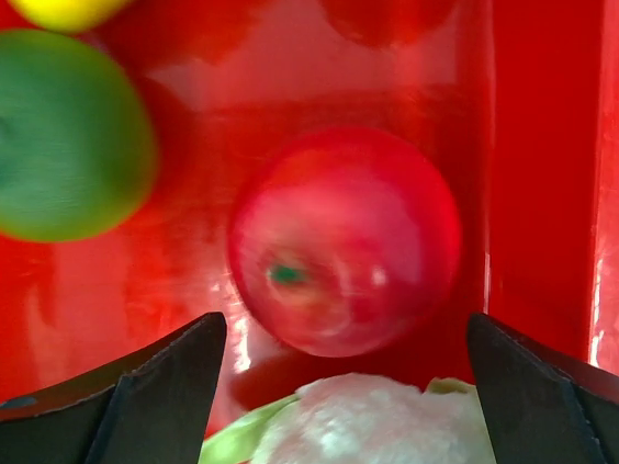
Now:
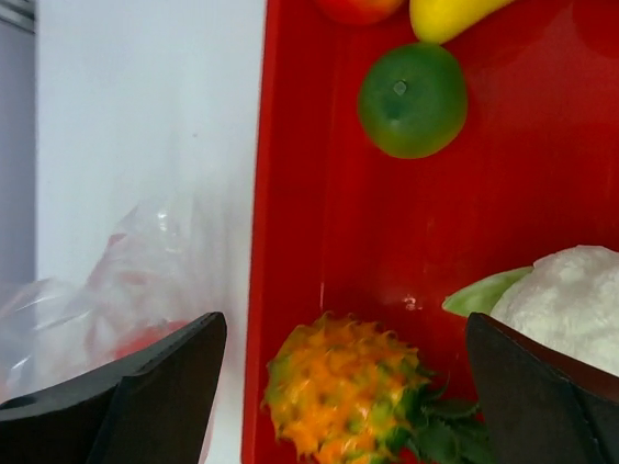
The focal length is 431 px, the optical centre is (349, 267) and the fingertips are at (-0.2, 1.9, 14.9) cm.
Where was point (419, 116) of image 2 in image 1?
[43, 187]
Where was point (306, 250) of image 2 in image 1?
out of view
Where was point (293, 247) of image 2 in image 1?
out of view
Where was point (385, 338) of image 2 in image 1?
out of view
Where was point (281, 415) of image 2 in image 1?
out of view
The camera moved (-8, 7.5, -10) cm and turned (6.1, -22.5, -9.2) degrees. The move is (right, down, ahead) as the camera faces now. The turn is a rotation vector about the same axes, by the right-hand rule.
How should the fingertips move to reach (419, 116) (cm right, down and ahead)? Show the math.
Same point in image 1: (43, 187)
Lens distortion: small
Without the rotation = (43, 187) rotated by (-6.1, 22.5, 9.2) degrees = (262, 216)
Parallax in x = 262 − 419 = -157 px
Pixels from centre = 262 − 349 = -87 px
Depth = (focal length × move right − pixels from centre × move ahead) / parallax = (431 × (-8) − (-87) × (-10)) / (-157) = (-3448 − 870) / (-157) = -4318 / (-157) = 27.5 cm
Right of the camera = (x − centre x) × depth / focal length = (419 − 349) × 27.5 / 431 = 4.5 cm
Down from the camera = (y − centre y) × depth / focal length = (116 − 267) × 27.5 / 431 = -9.6 cm
From the fingertips = (right, down, depth) − fingertips = (4.5, -9.6, 27.5) − (-0.2, 1.9, 14.9) = (4.7, -11.5, 12.6) cm
Between the fingers? no
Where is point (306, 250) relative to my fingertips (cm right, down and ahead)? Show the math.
Same point in image 1: out of view, so can't triangulate
Estimated depth ≈ 33.5 cm
Right of the camera = (x − centre x) × depth / focal length = (306 − 349) × 33.5 / 431 = -3.3 cm
Down from the camera = (y − centre y) × depth / focal length = (250 − 267) × 33.5 / 431 = -1.3 cm
From the fingertips = (right, down, depth) − fingertips = (-3.3, -1.3, 33.5) − (-0.2, 1.9, 14.9) = (-3.1, -3.2, 18.6) cm
Between the fingers? no
